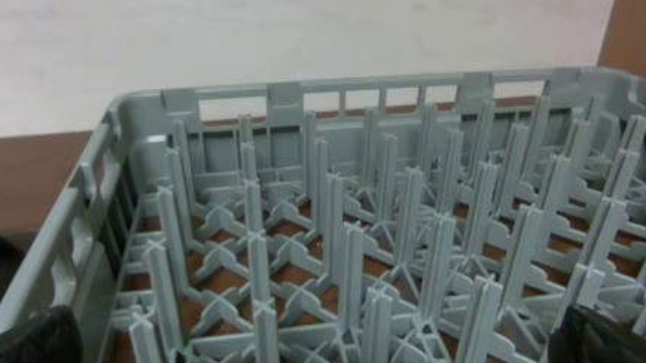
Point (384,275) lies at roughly 34.3 cm from the camera.
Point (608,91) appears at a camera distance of 47.6 cm.
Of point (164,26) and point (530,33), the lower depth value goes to point (164,26).
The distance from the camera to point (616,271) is 36.3 cm.
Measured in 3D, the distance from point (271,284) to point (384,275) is 8.0 cm.
